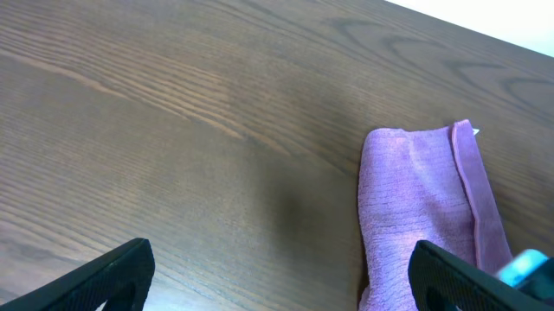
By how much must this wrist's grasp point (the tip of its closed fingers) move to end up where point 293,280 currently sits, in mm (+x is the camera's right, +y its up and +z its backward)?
(17, -99, -203)

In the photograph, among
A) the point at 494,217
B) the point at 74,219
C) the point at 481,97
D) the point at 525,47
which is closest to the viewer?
the point at 74,219

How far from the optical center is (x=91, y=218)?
0.29 metres

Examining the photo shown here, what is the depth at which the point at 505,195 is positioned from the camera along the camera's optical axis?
371 millimetres

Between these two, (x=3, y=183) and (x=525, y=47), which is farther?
(x=525, y=47)

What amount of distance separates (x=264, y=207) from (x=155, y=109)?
0.609 feet

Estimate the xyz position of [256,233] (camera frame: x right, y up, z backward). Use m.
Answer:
(-0.025, -0.087, -0.311)

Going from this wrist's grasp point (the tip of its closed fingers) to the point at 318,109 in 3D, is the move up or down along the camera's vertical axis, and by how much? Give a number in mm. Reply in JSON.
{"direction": "up", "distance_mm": 97}

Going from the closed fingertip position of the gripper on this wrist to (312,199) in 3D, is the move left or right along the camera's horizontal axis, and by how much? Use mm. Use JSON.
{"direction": "right", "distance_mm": 40}

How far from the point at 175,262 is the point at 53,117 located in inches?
9.03

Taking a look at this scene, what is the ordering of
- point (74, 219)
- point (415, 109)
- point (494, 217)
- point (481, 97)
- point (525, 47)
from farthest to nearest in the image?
point (525, 47), point (481, 97), point (415, 109), point (494, 217), point (74, 219)

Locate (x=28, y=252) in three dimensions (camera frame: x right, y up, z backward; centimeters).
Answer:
(-24.9, -9.6, -27.6)

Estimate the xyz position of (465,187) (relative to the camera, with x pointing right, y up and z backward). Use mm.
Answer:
(244, -42, -365)

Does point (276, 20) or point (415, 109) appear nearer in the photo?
point (415, 109)

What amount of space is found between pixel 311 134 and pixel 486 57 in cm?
35.3

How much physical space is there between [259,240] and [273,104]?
0.18m

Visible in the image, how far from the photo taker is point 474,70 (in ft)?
1.49

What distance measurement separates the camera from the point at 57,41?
0.38 metres

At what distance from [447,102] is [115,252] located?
1.526 feet

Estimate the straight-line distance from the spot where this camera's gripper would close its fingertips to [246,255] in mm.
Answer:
221

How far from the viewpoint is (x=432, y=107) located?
41.2cm

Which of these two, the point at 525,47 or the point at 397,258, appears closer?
the point at 397,258

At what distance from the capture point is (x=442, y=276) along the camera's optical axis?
0.08m

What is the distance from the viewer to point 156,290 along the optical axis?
0.910ft

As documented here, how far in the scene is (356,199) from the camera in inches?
13.45

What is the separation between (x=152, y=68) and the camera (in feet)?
1.24

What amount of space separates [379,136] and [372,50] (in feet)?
0.51
